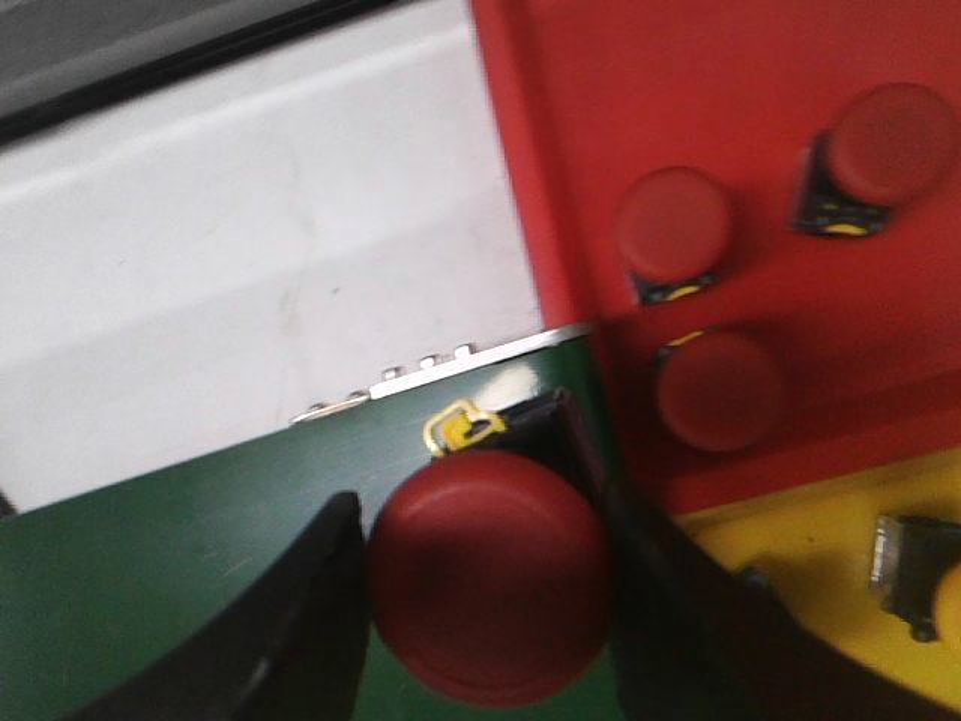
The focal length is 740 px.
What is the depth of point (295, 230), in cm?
34.7
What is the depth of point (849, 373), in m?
0.299
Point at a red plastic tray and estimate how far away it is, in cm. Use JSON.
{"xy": [616, 90], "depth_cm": 32.2}
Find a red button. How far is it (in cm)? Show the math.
Pixel: (892, 141)
Edge pixels: (851, 102), (933, 183)
Span in pixels = sqrt((933 - 851)^2 + (183 - 102)^2) = 115 px
Real span: about 3.5 cm
Depth = focal length * real span / span in pixels = 740 * 3.5 / 115 = 22.5 cm
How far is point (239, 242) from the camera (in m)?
0.351
